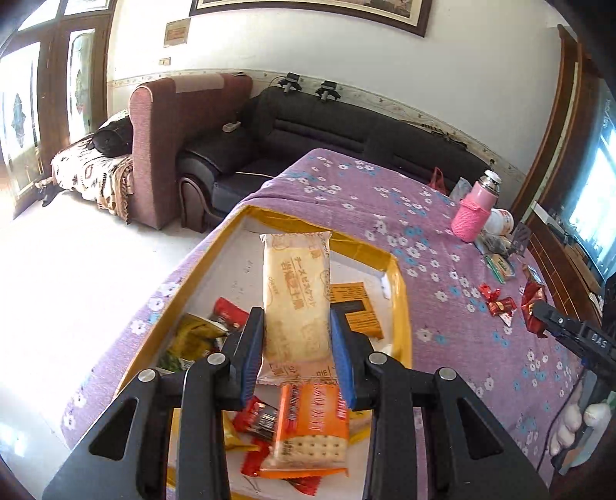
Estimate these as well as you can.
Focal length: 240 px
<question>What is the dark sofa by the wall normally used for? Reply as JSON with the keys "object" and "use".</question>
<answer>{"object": "dark sofa", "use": "sitting and relaxing"}</answer>
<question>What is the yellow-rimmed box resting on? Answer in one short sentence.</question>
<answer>It is on a table covered with a purple flowered cloth.</answer>
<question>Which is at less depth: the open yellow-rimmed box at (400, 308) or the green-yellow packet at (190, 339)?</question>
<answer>The green-yellow packet</answer>
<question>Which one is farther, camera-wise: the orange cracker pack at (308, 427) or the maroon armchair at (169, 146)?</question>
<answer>The maroon armchair</answer>
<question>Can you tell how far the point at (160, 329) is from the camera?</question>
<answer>6.8 inches</answer>
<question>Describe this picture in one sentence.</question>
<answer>A black gripper holds a packet above an open container of packaged snacks in a living room, with sofa seating behind and another gripper at the right edge.</answer>
